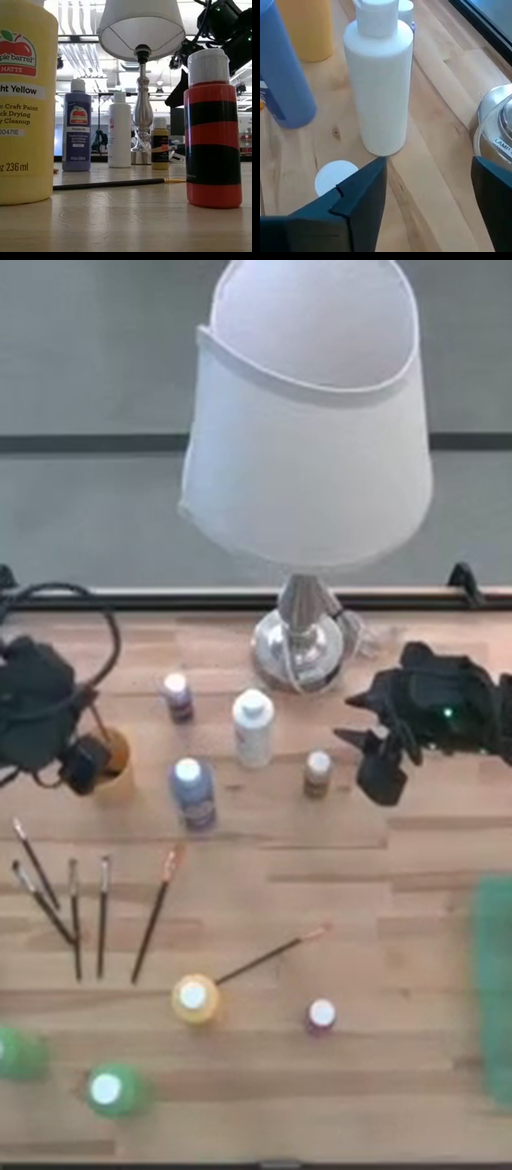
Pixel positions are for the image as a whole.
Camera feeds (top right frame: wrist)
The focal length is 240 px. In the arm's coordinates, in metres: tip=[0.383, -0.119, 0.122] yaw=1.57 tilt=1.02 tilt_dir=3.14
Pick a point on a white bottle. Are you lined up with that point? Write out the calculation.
White bottle: pixel (379, 80)
Going straight down, the gripper lands at: (421, 238)
Gap right in the picture ≈ -0.035 m
Gap up in the picture ≈ 0.078 m
Picture right, in the arm's axes = (cos(yaw), sin(yaw)) = (cos(1.57), sin(1.57)) = (0.001, 1.000)
Picture up, in the arm's axes = (-sin(yaw), cos(yaw)) = (-1.000, 0.001)
Move = gap right × picture right + gap up × picture up = -0.035 × (0.001, 1.000) + 0.078 × (-1.000, 0.001) = (-0.078, -0.035) m
Target = tip + move = (0.383, -0.119) + (-0.078, -0.035) = (0.305, -0.154) m
Length of the move = √((-0.078)² + (-0.035)²) = 0.085 m
Lined up (within 0.02 m)? 0.085 ≥ 0.02, so no
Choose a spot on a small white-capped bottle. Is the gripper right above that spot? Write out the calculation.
Small white-capped bottle: pixel (406, 13)
Going straight down, the gripper lands at: (421, 238)
Gap right in the picture ≈ -0.018 m
Gap up in the picture ≈ 0.205 m
Picture right, in the arm's axes = (cos(yaw), sin(yaw)) = (cos(1.57), sin(1.57)) = (0.001, 1.000)
Picture up, in the arm's axes = (-sin(yaw), cos(yaw)) = (-1.000, 0.001)
Move = gap right × picture right + gap up × picture up = -0.018 × (0.001, 1.000) + 0.205 × (-1.000, 0.001) = (-0.205, -0.018) m
Target = tip + move = (0.383, -0.119) + (-0.205, -0.018) = (0.178, -0.137) m
Length of the move = √((-0.205)² + (-0.018)²) = 0.206 m
Lined up (within 0.02 m)? 0.206 ≥ 0.02, so no
